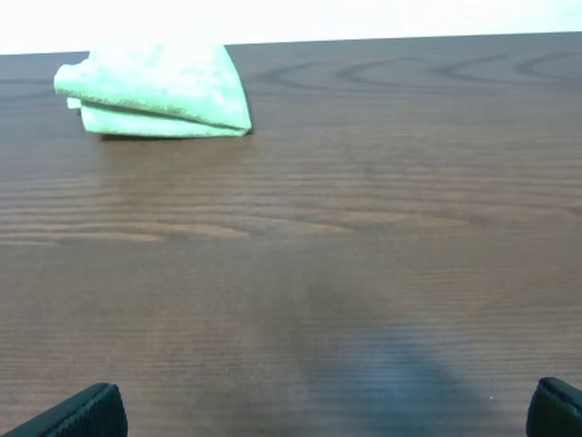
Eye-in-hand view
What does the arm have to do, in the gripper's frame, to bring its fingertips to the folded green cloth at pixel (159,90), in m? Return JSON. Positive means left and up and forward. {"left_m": 0.137, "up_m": 0.026, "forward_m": 0.327}
